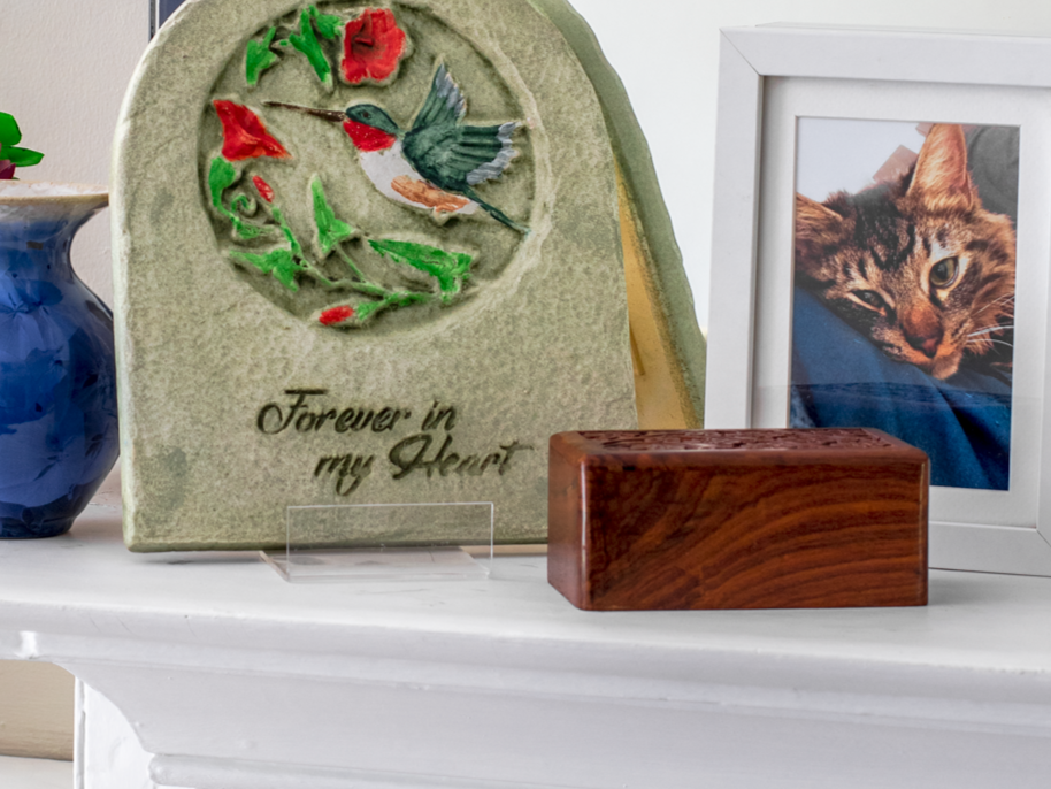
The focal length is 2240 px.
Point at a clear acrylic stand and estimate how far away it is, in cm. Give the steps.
Position in the image: (388, 543)
Opposite edges: (265, 556), (492, 538)
Apparent size = √((492 - 265)² + (556 - 538)²) = 228 px
Physical size ≈ 9.2 cm
Distance = focal length × physical size / apparent size = 2240 × 9.2 / 228 = 90.4 cm
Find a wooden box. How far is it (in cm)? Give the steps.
Position in the image: (736, 519)
Opposite edges: (549, 519), (927, 519)
Apparent size = 927 - 549 = 378 px
Physical size ≈ 14.3 cm
Distance = focal length × physical size / apparent size = 2240 × 14.3 / 378 = 84.7 cm
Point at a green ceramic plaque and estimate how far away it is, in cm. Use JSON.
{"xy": [360, 249], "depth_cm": 91.5}
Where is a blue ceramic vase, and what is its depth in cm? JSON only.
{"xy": [0, 364], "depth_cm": 89.2}
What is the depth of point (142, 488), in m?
0.892
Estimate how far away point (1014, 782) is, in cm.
84.8
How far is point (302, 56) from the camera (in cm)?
91.4
